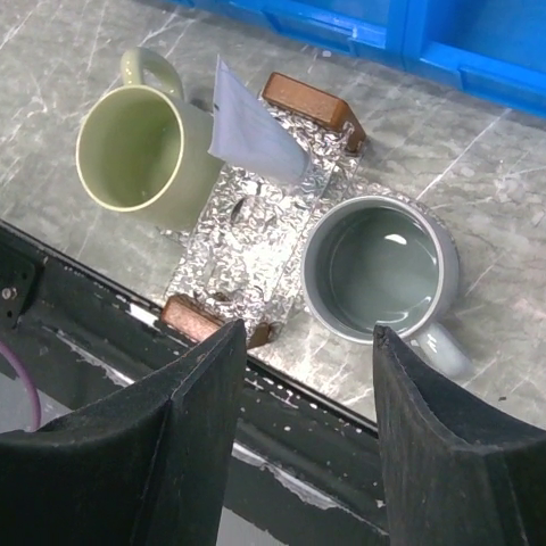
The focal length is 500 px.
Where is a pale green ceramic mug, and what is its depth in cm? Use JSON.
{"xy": [147, 165], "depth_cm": 42.7}
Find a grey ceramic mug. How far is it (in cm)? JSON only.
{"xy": [381, 261], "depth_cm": 37.7}
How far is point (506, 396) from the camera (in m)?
0.362
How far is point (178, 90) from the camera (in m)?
0.410
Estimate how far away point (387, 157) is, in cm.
39.0
